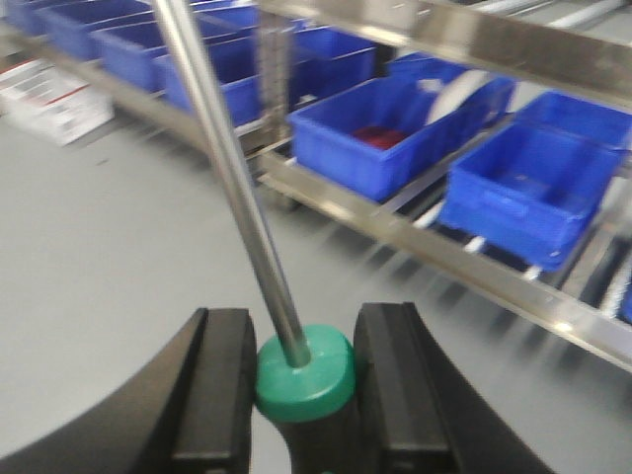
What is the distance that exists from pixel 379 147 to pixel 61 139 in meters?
1.500

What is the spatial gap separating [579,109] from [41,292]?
1.863 meters

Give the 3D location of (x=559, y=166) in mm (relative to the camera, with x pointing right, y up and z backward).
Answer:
(727, 139, -1407)

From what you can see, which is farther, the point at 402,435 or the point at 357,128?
the point at 357,128

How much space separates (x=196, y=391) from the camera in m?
0.095

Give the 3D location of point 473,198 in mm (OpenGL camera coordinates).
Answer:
(407, 39, -1186)

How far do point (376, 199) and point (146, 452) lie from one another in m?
1.270

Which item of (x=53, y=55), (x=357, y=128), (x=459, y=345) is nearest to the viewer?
(x=459, y=345)

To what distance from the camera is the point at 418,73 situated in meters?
1.620

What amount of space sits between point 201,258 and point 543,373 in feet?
3.584

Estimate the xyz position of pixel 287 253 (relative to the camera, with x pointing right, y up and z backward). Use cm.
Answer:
(-5.9, -13.3, -168.4)

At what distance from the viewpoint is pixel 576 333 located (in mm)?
1068

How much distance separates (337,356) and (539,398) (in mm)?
1372

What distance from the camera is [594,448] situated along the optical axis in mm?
1169

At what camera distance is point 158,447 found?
0.074 metres

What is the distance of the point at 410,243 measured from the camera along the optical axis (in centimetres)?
126.8

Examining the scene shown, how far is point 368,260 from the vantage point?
1652 mm

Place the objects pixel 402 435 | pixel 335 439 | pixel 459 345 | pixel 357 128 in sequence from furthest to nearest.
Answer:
pixel 357 128
pixel 459 345
pixel 335 439
pixel 402 435

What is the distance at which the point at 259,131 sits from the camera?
1.647 m

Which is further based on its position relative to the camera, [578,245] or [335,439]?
[578,245]

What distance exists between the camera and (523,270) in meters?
1.181

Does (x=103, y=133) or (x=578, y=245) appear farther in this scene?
(x=103, y=133)

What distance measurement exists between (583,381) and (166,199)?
1510 millimetres
